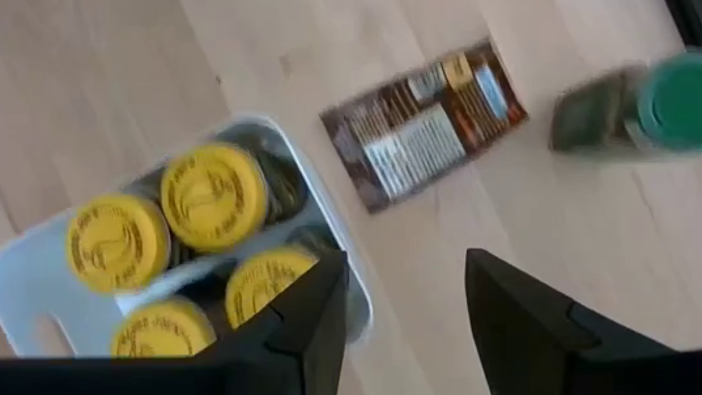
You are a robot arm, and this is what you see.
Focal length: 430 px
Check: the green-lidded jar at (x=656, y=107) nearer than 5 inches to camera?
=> no
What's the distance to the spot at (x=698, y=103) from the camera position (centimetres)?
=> 17.8 centimetres
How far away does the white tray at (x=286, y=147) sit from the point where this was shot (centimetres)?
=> 23.0 centimetres
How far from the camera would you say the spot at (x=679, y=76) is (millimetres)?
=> 178 millimetres
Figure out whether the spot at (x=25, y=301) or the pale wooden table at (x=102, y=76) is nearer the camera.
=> the spot at (x=25, y=301)
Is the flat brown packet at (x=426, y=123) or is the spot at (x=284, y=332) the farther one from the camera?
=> the flat brown packet at (x=426, y=123)
